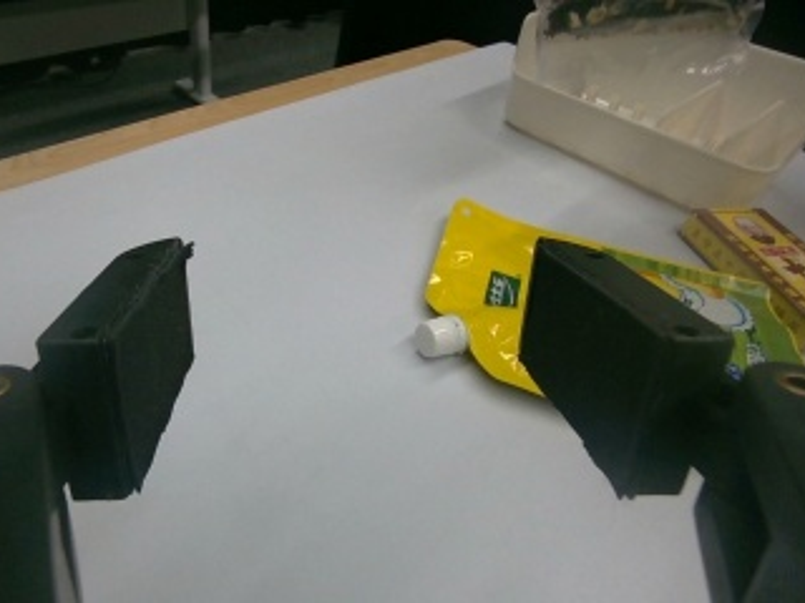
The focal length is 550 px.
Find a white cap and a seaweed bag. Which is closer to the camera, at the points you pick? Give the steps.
White cap: at (441, 335), depth ≈ 28.2 cm
Seaweed bag: at (481, 270), depth ≈ 34.0 cm
Compare the depths: 28.2 < 34.0
Answer: white cap
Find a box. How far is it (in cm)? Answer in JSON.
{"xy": [745, 244], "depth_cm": 36.5}
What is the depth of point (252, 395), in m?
0.265
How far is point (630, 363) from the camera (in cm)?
8.0
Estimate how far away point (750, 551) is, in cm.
6.2
